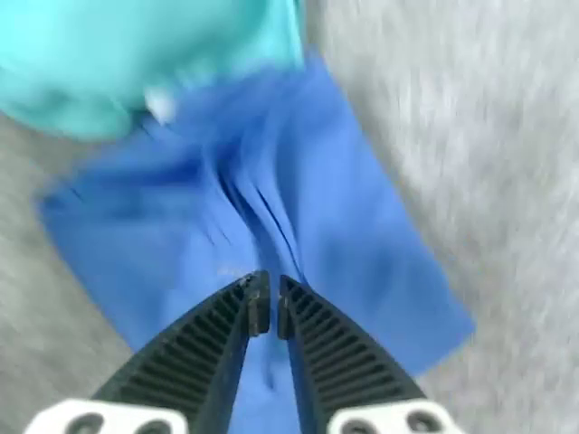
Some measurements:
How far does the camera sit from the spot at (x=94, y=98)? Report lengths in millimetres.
Roughly 159 mm

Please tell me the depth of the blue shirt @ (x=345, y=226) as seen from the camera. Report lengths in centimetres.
Roughly 18.9 cm

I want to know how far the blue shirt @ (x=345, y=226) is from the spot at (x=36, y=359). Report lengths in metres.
Roughly 0.161 m

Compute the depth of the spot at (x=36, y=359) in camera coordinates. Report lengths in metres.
Roughly 0.196 m

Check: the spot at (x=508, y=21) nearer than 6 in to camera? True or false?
False

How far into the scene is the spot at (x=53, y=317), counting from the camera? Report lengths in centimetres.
Roughly 19.2 cm

